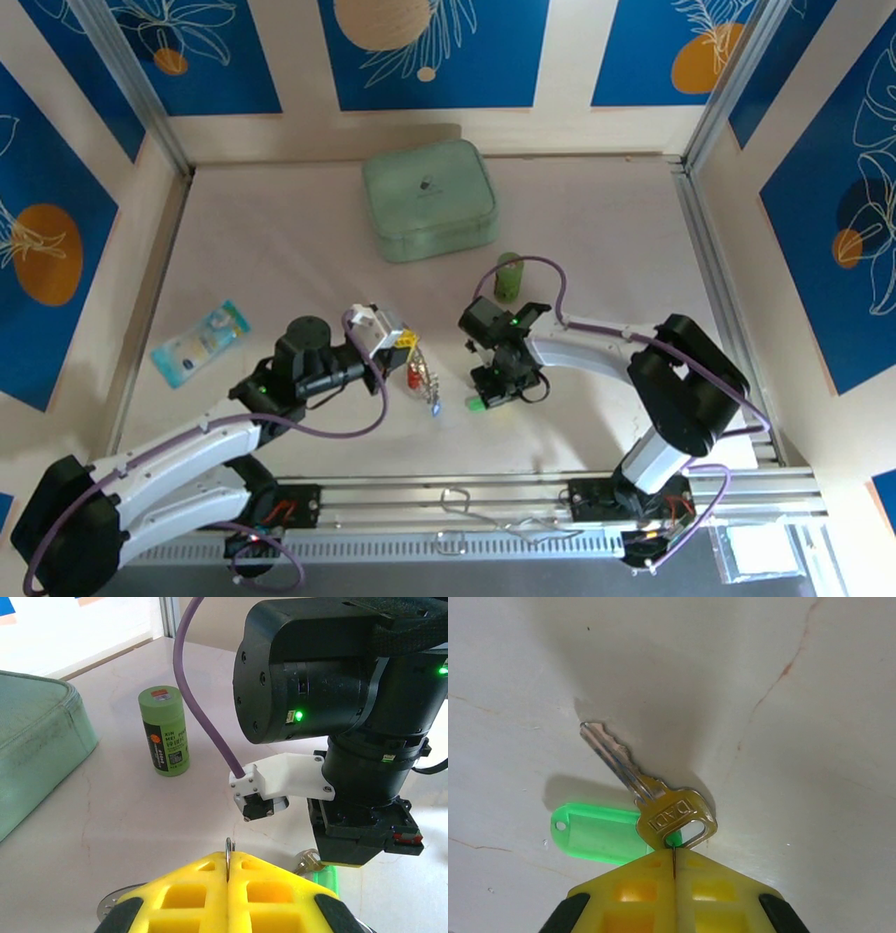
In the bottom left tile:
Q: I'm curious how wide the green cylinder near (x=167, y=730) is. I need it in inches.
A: About 1.9 inches.
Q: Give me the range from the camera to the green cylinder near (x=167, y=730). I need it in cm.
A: Around 31.6 centimeters.
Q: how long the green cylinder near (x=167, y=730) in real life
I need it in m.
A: It's about 0.115 meters long.
